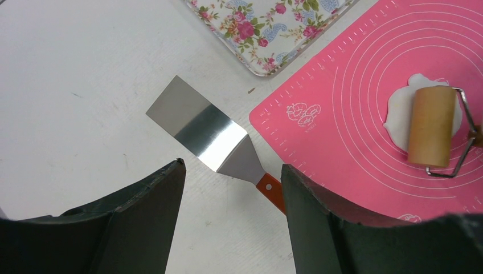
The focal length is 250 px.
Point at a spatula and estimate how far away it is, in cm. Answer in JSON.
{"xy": [217, 140], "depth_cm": 34.4}
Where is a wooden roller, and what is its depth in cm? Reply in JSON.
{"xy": [435, 98], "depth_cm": 28.9}
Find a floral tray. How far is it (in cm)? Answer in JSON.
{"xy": [265, 28], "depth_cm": 34.3}
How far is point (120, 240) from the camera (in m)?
0.07
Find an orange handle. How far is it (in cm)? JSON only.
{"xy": [269, 185], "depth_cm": 28.5}
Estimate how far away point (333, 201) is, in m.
0.09
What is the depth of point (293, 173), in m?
0.12
